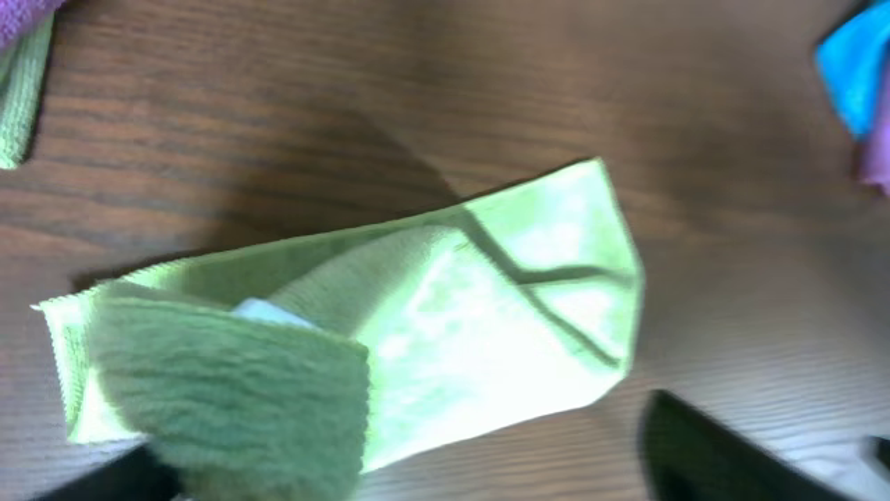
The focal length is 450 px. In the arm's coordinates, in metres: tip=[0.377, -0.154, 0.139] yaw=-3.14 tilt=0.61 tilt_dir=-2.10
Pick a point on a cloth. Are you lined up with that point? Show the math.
Cloth: pixel (465, 304)
Spot straight below the gripper: (350, 329)
Offset right in the image ≈ 0.054 m
Offset up in the image ≈ 0.015 m
Image right, in the arm's axes = (cos(yaw), sin(yaw)) = (cos(-3.14), sin(-3.14)) = (-1.000, -0.002)
Image up, in the arm's axes = (-sin(yaw), cos(yaw)) = (0.002, -1.000)
Move = offset right × image right + offset up × image up = 0.054 × (-1.000, -0.002) + 0.015 × (0.002, -1.000) = (-0.054, -0.015) m
New position = tip + move = (0.377, -0.154) + (-0.054, -0.015) = (0.323, -0.169) m
Distance to move = √((-0.054)² + (-0.015)²) = 0.056 m
Lined up (within 0.02 m)? 0.056 ≥ 0.02, so no
